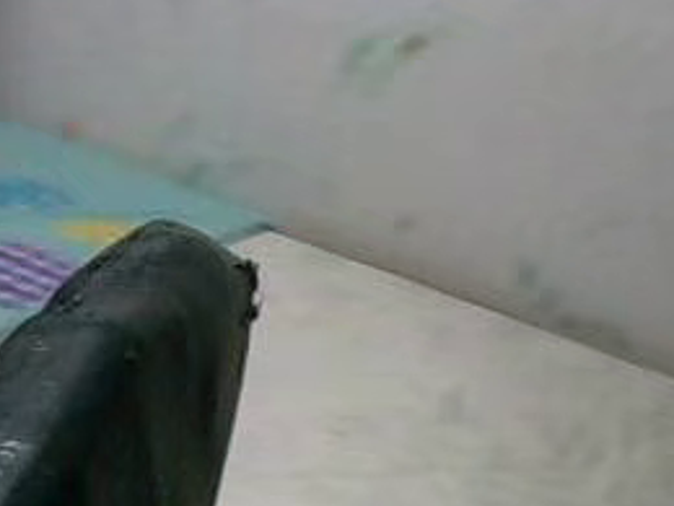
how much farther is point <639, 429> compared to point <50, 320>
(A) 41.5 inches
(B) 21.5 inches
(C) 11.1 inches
A
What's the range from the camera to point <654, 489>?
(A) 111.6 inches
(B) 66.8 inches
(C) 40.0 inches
C
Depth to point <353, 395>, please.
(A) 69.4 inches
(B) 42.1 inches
B
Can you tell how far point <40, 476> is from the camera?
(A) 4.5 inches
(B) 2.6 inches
B
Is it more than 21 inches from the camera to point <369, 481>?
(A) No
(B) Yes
B
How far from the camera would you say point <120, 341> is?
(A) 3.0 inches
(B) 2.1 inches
A
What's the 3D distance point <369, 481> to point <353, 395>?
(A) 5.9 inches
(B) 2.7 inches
A
